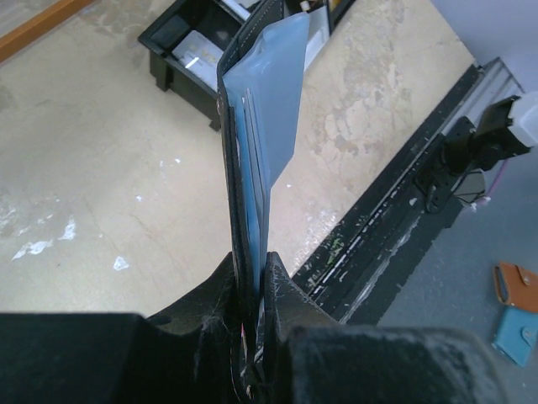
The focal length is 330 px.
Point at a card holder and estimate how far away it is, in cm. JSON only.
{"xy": [516, 284], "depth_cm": 58.1}
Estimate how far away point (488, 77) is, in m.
0.692
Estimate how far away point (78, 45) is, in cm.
42.5
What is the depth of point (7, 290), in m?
0.360
